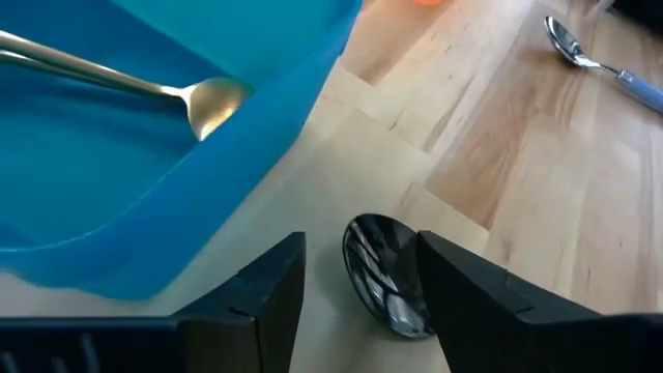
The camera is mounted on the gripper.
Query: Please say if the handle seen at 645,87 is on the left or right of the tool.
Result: right
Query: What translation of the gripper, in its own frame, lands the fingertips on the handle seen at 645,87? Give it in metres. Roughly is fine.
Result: 0.24 metres right, 0.04 metres up, 0.18 metres forward
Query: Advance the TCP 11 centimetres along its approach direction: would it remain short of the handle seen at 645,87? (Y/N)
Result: Y
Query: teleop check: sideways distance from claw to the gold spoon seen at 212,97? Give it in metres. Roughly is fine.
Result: 0.06 metres left
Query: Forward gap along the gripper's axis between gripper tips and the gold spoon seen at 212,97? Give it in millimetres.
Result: roughly 52 millimetres
